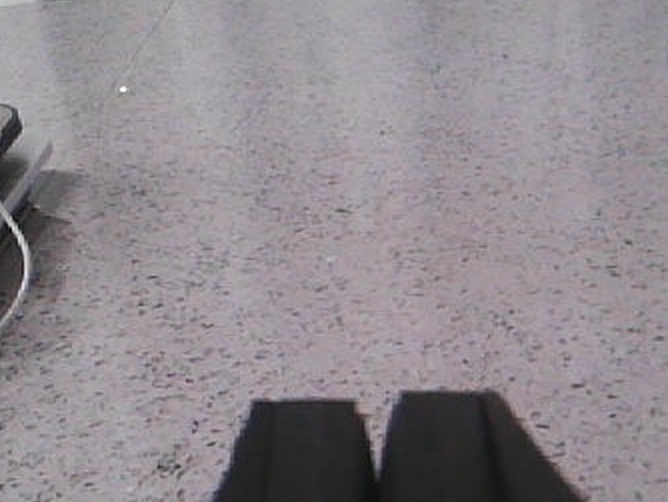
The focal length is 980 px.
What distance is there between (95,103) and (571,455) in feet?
1.094

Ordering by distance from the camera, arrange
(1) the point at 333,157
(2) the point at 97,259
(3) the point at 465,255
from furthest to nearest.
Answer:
(1) the point at 333,157
(2) the point at 97,259
(3) the point at 465,255

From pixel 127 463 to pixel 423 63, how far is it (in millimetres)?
297

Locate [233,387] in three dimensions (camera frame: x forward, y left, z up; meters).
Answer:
(0.273, 0.028, -0.037)

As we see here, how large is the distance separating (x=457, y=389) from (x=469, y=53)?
0.893ft

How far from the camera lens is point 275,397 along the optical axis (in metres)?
0.266

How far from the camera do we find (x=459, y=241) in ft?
1.079

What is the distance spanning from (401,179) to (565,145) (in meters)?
0.068

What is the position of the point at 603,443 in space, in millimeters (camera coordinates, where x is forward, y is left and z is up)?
(237, -64, -46)

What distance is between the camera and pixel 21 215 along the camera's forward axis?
1.216 ft

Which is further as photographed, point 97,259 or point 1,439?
point 97,259

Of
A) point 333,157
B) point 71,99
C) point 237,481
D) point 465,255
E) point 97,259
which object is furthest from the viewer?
point 71,99

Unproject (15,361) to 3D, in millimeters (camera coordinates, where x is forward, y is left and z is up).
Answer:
(297, 95, -32)

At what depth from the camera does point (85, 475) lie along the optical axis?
24.9 centimetres

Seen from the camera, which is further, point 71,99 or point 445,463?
point 71,99

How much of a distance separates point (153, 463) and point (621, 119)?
0.808 ft

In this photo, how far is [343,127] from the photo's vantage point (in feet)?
1.405

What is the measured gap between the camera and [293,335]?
0.292 meters

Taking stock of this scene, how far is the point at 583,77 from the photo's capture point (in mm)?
448

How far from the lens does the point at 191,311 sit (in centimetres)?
31.0

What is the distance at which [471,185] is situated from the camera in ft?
1.193

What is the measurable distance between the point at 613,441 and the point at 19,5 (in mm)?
579

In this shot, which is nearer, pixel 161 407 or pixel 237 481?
pixel 237 481
